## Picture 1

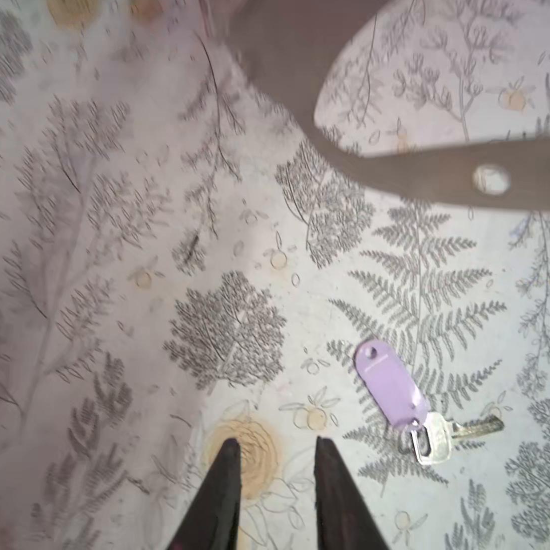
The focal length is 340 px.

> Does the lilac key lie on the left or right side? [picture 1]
right
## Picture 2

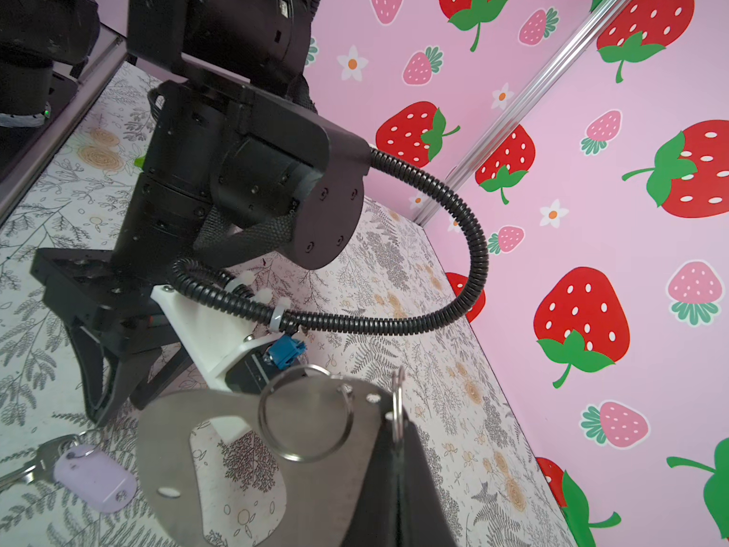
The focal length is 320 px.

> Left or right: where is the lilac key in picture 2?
left
